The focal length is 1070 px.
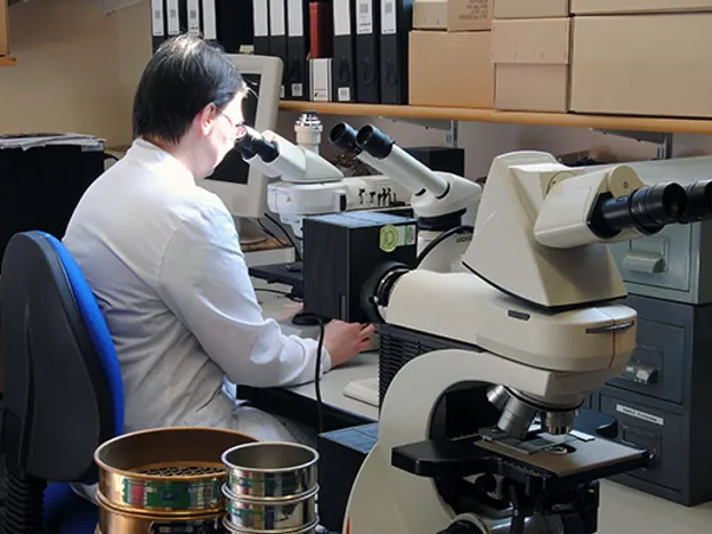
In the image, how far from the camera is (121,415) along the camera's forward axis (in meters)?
1.76

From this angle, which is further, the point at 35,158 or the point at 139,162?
the point at 35,158

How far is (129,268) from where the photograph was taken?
73.0 inches

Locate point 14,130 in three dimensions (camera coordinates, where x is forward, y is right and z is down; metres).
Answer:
(3.31, -1.07, -0.43)

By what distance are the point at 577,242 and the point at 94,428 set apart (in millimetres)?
1006

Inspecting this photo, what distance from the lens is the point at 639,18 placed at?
175 centimetres

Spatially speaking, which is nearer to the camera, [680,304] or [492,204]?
[492,204]

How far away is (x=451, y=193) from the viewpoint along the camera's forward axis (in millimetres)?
1842

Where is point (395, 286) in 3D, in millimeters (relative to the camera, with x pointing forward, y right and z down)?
(1223, 45, 23)

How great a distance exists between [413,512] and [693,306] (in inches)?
20.6

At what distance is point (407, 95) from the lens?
238cm

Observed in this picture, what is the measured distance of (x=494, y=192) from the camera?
1.08 meters

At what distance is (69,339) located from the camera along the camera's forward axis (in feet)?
5.66

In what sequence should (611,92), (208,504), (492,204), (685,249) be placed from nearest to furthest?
1. (208,504)
2. (492,204)
3. (685,249)
4. (611,92)

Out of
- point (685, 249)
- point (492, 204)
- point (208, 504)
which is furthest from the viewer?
point (685, 249)

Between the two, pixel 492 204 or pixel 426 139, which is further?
pixel 426 139

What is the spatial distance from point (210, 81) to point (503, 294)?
1.07 meters

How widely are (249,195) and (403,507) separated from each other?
1.45 m

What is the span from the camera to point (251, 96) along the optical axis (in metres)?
2.55

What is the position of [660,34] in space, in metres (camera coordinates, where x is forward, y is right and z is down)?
(1.72, 0.49, -0.37)

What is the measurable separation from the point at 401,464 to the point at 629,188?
0.36 m

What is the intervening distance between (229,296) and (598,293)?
0.93 meters

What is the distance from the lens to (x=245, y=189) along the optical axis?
258 cm
